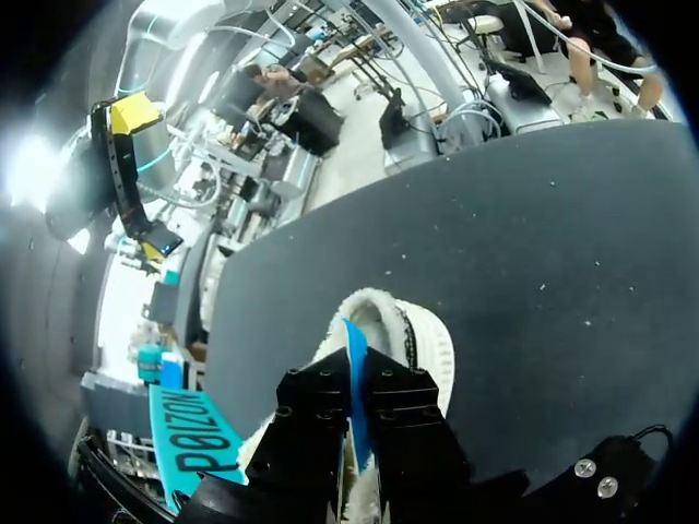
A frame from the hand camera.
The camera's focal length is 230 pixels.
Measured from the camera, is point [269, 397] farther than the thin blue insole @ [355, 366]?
yep

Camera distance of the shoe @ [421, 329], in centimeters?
Close to 12.0 centimeters.

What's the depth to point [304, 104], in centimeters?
Estimated at 163.0 centimeters.

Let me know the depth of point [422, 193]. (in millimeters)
Looks like 192 millimeters.

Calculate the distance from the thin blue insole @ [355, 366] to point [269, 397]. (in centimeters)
21.9 centimeters or so.

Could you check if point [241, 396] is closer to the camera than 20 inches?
yep

